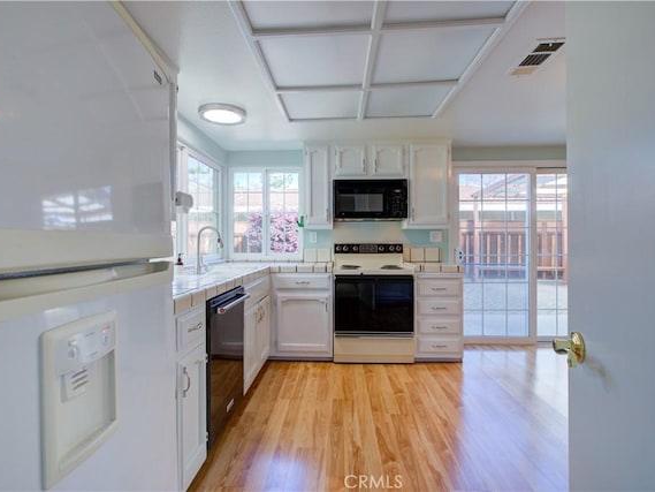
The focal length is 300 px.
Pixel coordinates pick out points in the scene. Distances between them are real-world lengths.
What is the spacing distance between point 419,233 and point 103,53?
3269mm

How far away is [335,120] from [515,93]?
132 cm

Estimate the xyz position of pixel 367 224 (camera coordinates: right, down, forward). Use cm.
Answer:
(45, -25, 344)

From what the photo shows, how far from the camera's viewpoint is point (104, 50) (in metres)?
0.52

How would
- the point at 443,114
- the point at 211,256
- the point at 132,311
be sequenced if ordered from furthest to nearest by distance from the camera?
the point at 211,256
the point at 443,114
the point at 132,311

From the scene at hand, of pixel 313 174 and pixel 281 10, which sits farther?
pixel 313 174

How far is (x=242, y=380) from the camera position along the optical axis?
2.03 m

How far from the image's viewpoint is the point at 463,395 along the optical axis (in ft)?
7.45

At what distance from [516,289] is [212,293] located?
332cm

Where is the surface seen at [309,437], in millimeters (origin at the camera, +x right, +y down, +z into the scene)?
(-111, 1108, 1754)

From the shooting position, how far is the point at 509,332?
3.44m

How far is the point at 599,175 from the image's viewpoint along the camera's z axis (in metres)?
0.60

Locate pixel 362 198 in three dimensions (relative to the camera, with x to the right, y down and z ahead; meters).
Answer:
(0.35, -0.49, 3.15)

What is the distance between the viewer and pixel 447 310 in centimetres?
293

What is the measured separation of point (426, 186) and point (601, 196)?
2.68m

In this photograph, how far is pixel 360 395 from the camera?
2.25m

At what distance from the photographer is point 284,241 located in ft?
11.7

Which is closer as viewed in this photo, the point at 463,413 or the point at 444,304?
the point at 463,413

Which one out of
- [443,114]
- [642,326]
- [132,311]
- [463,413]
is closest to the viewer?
[642,326]

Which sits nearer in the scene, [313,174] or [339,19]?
[339,19]

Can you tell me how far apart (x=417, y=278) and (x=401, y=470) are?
66.8 inches

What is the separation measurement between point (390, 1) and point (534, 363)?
312 centimetres

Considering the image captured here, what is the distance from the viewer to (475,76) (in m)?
1.97
